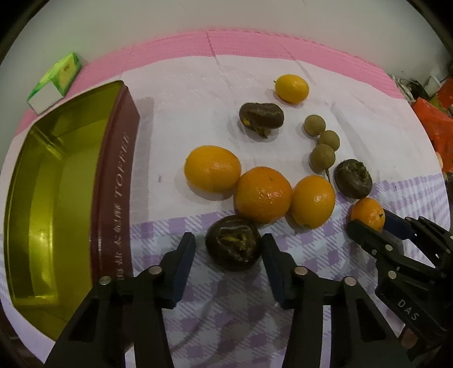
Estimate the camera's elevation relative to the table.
5.2 inches
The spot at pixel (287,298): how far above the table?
2.3 inches
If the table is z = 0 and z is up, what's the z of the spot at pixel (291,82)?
1.1 inches
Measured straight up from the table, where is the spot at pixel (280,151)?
0.0 inches
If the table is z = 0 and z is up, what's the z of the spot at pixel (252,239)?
0.7 inches
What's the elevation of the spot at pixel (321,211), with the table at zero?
1.1 inches
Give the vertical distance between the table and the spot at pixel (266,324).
0.0 inches
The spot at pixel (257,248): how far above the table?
0.7 inches
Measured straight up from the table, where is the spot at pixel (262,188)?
1.2 inches
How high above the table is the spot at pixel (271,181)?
1.2 inches
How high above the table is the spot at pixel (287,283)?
2.1 inches
